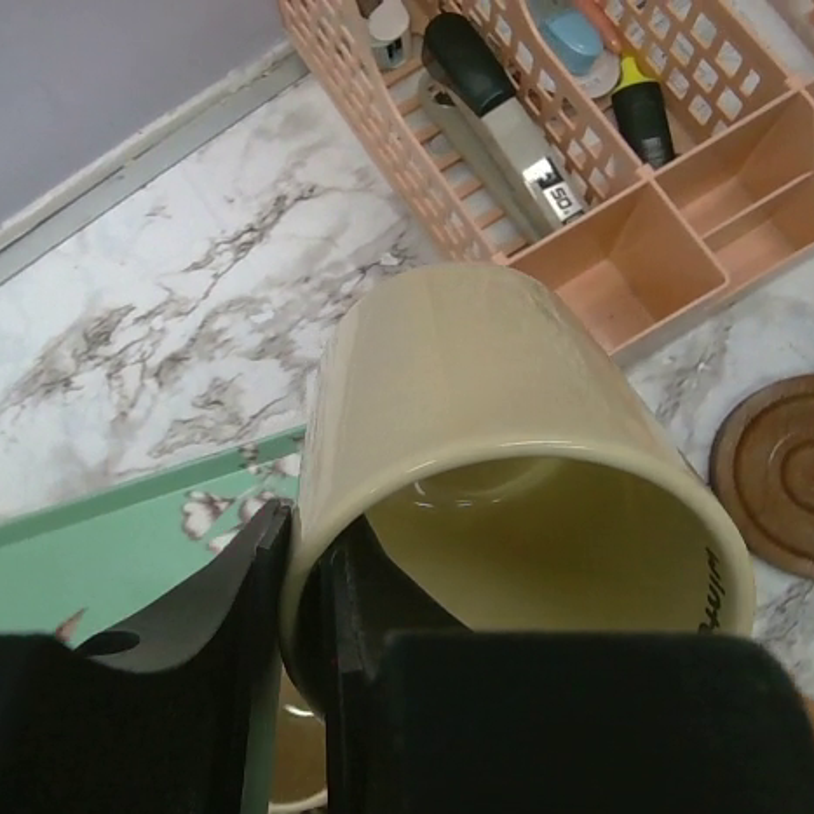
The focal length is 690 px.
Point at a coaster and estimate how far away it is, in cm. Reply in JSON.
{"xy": [800, 454], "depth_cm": 36.2}
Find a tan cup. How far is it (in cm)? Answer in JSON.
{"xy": [515, 478], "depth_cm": 19.4}
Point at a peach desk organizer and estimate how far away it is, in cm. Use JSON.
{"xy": [781, 166], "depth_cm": 35.0}
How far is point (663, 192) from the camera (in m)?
0.316
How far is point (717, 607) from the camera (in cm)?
12.1
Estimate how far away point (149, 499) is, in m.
0.418
